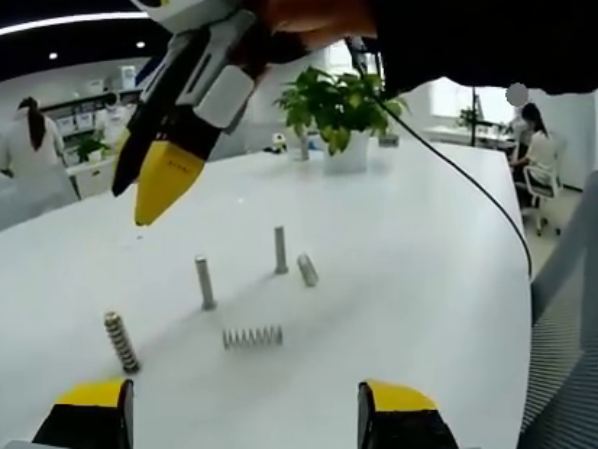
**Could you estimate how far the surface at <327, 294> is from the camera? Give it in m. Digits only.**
0.320

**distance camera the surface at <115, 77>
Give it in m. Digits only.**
4.440

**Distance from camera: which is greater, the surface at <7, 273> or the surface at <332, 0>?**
surface at <7, 273>

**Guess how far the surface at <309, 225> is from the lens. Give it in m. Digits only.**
0.514

